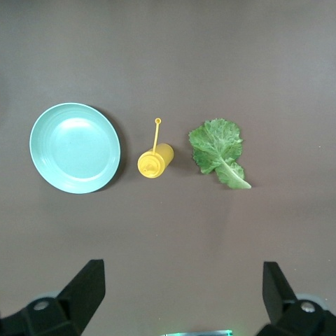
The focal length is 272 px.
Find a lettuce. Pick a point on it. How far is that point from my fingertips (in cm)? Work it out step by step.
Where the fingertips would meet: at (186, 267), depth ≈ 16.4 cm
Lettuce: at (218, 151), depth ≈ 59.0 cm
Forward = object depth - fingertip depth = 59.0 - 16.4 = 42.6 cm
Right of the fingertips ≈ 4.1 cm
Down from the fingertips ≈ -9.8 cm
Distance = √(forward² + right² + down²) = √(42.6² + 4.1² + (-9.8)²) = 43.9 cm
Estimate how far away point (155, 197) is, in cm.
63.3
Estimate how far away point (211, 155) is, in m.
0.594
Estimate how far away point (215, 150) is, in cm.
58.9
